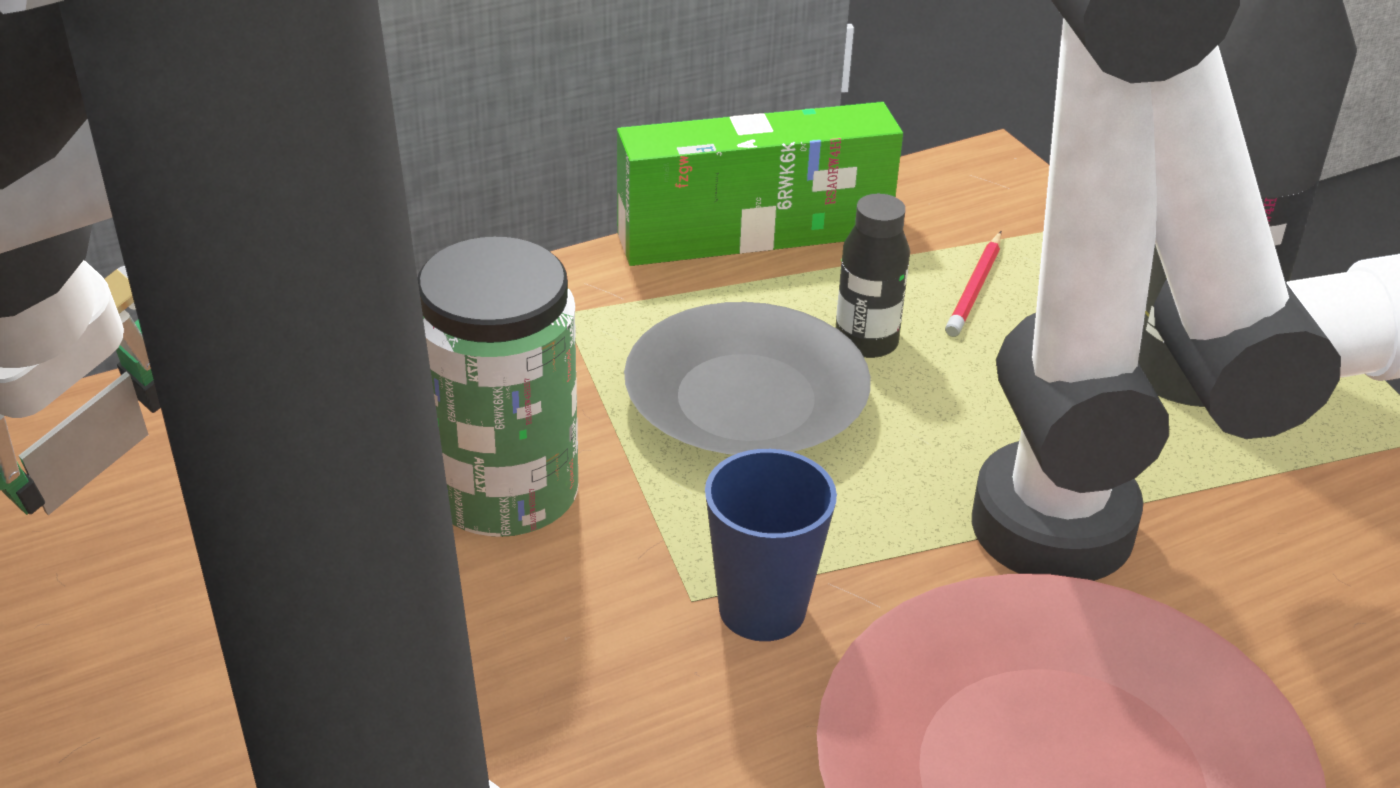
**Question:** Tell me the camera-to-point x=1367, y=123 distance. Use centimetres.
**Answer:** ~267.3 cm

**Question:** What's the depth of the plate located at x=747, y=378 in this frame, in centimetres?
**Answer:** ~109.1 cm

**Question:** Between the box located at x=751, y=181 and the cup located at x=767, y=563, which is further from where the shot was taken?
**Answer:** the box

